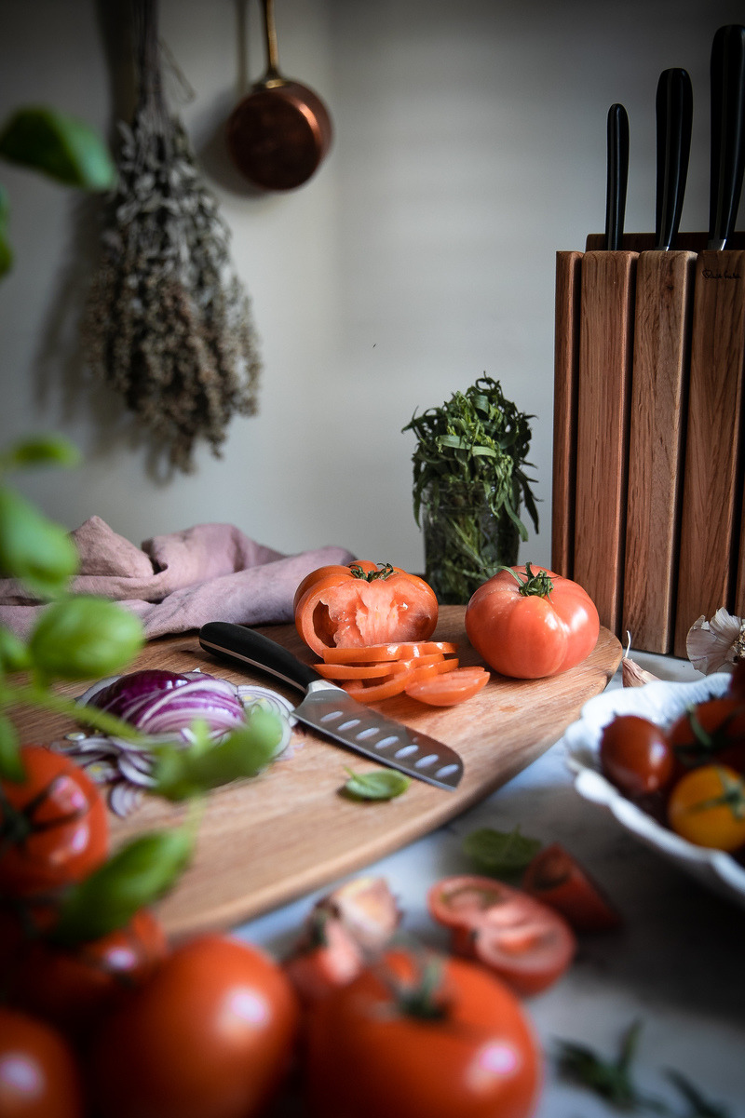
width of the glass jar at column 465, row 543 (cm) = 8.3
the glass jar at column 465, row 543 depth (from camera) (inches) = 40.5
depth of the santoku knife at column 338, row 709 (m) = 0.821
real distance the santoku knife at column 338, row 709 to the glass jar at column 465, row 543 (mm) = 260
